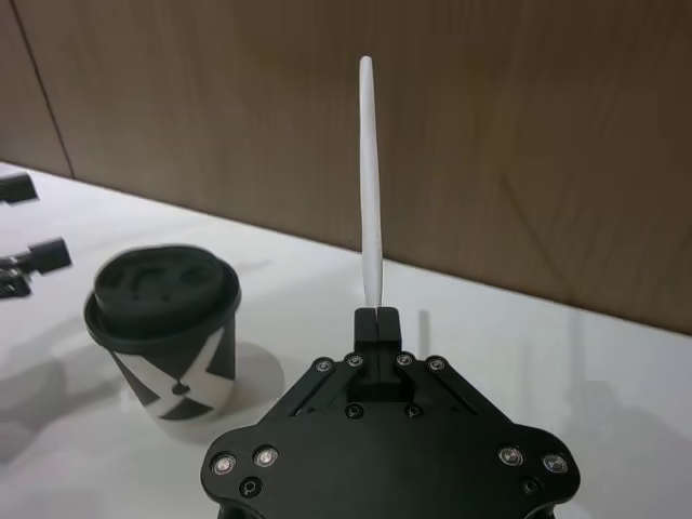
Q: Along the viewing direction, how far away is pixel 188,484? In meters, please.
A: 0.258
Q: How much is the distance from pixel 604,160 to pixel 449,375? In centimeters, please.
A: 27.6
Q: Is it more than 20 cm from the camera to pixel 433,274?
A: yes
